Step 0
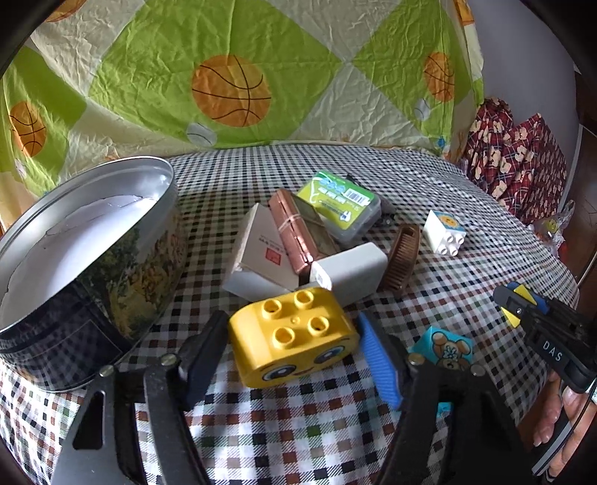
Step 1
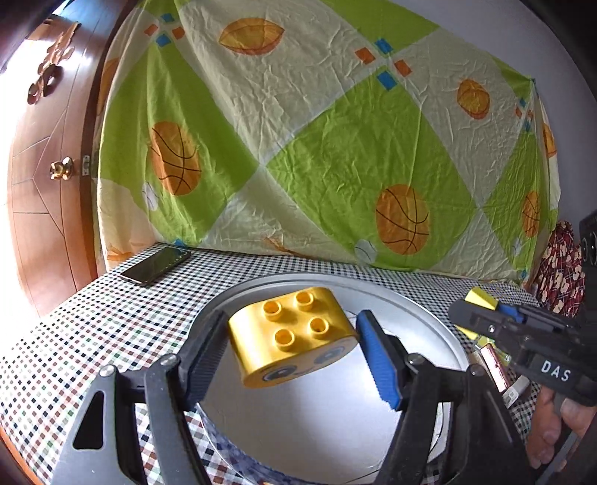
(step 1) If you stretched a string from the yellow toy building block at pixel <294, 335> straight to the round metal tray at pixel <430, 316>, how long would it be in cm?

~22.1 centimeters

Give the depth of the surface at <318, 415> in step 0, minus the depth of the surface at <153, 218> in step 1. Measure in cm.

-36.6 centimeters

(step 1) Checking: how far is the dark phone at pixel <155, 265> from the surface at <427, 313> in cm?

~45.5 centimeters

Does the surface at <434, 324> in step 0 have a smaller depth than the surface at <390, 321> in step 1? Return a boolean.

true

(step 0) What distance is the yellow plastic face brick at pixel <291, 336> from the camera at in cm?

~9.1 centimeters

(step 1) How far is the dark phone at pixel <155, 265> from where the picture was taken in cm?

~38.4 centimeters

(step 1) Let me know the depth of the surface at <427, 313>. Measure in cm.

~23.5 centimeters

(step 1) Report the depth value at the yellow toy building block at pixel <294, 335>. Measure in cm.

~9.0 centimeters

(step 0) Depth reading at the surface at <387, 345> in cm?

~8.3 centimeters

